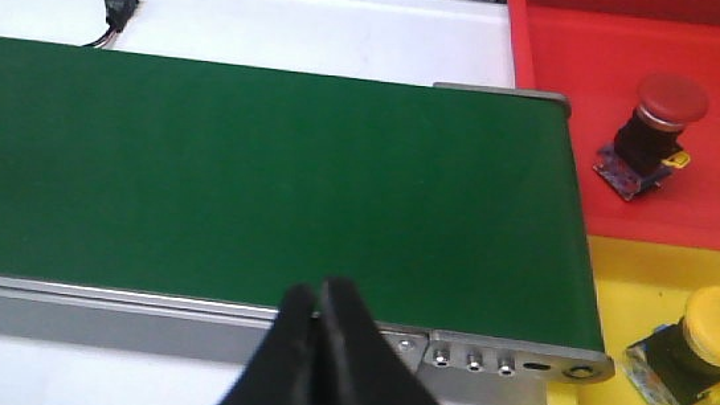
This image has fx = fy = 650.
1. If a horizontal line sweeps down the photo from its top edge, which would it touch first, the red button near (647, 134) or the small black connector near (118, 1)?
The small black connector.
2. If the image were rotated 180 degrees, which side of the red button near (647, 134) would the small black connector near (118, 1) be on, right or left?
Right.
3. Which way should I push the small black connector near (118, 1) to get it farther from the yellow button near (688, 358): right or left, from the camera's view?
Left.
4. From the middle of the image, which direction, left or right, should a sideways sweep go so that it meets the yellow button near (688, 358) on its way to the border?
Right.
